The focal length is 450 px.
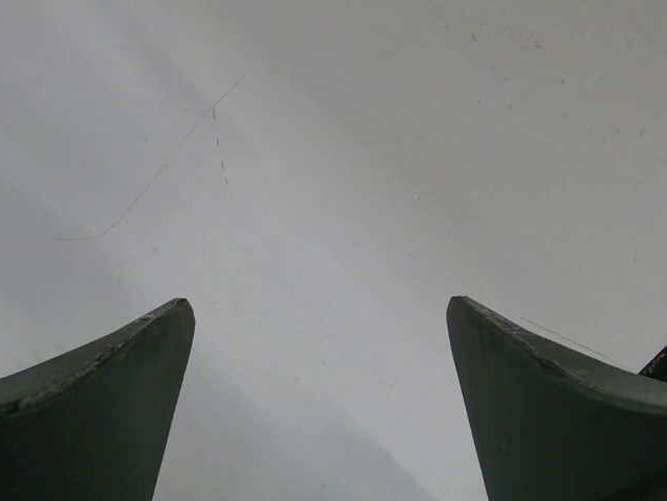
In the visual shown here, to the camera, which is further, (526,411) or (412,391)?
(412,391)

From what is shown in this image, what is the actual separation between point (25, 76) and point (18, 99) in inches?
0.66

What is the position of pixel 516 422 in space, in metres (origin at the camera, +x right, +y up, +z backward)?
(0.040, -0.037, -0.098)

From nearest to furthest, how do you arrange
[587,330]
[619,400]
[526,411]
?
[619,400]
[526,411]
[587,330]

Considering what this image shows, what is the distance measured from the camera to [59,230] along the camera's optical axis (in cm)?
29.8

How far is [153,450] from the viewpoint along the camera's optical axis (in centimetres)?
11.5

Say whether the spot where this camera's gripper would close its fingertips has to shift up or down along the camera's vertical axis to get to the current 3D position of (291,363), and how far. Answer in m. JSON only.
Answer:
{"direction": "down", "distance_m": 0.053}

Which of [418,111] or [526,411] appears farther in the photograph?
[418,111]

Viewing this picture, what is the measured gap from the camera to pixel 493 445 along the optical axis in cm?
11.2

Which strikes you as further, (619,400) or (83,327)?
(83,327)

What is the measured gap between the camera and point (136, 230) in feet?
0.968

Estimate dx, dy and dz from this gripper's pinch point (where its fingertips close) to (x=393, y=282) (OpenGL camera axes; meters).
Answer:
(0.043, -0.001, -0.136)

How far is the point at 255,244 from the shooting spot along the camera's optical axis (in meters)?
0.291

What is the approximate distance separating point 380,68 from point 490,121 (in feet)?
0.256

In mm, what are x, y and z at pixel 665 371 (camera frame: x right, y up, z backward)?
(202, -73, -275)

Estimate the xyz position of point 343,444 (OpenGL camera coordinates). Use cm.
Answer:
(0.6, -12.2, -28.2)

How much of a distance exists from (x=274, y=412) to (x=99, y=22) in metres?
0.289

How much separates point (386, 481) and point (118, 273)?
219 millimetres

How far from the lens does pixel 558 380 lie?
0.266 feet

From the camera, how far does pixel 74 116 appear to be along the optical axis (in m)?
0.301

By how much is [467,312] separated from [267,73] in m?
0.229

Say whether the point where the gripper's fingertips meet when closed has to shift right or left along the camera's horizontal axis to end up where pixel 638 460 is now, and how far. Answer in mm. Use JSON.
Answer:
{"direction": "right", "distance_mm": 46}

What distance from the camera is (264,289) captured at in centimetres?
28.9

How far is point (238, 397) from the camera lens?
28.6 cm

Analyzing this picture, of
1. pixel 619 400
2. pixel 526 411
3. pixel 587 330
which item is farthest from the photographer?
pixel 587 330

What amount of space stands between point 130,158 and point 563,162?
281 mm

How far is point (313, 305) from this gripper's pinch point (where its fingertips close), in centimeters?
13.9
